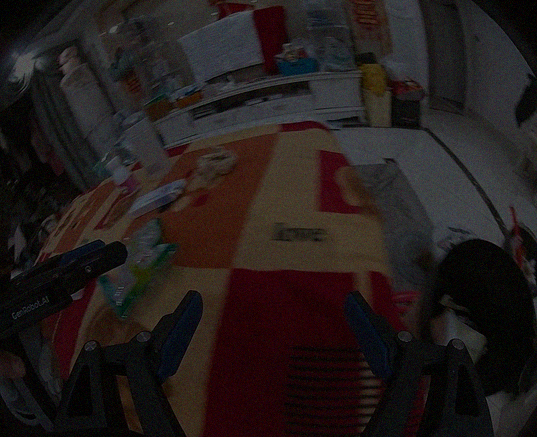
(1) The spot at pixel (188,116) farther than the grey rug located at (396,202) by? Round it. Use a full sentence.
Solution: Subtracting the depth of the grey rug located at (396,202) from that of the spot at pixel (188,116) gives 71 cm.
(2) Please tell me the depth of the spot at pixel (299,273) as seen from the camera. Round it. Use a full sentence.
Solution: Relative to the camera, the spot at pixel (299,273) sits at a depth of 19 cm.
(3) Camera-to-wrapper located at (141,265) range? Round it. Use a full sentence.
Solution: The distance between the lens and the wrapper located at (141,265) is 19 cm.
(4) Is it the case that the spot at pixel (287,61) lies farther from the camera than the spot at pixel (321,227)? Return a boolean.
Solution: True
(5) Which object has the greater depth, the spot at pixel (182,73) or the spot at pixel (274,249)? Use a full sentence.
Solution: Of the two, the spot at pixel (182,73) and the spot at pixel (274,249), the farther is the spot at pixel (182,73).
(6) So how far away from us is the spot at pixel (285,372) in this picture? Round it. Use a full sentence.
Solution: Looking through the camera, the spot at pixel (285,372) is about 14 cm away.
